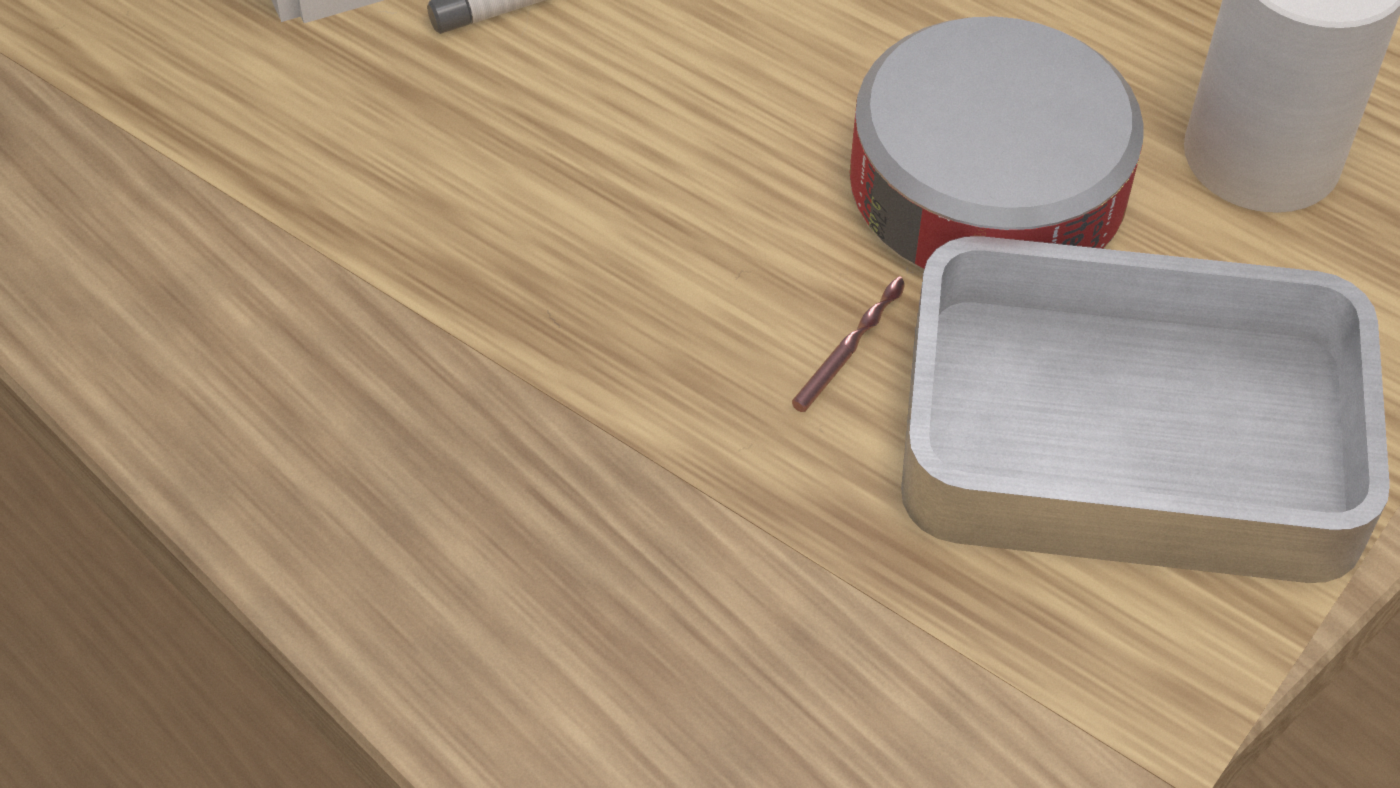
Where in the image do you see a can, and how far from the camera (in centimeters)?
(993, 139), 63.4 centimeters

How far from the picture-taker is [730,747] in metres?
0.557

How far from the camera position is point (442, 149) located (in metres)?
0.676

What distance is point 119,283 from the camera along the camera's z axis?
64.4 centimetres

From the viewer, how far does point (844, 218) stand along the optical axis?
26.04 inches

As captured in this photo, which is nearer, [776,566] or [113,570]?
[776,566]

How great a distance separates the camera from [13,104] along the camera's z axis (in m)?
0.687

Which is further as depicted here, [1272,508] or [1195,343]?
[1195,343]

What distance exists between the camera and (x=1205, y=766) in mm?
554

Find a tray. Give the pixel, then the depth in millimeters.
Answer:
[1145, 410], 616 millimeters

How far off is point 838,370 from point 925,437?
0.051 metres

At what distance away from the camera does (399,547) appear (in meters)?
0.591

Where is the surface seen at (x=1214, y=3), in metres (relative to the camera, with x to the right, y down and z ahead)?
(0.170, -0.129, 0.718)

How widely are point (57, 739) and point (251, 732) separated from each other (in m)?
0.140

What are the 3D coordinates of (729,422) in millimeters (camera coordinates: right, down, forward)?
(8, 8, 616)

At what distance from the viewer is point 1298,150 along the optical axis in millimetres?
640

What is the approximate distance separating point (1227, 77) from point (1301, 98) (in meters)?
0.023

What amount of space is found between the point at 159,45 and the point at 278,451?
0.551 ft

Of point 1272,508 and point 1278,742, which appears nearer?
point 1272,508
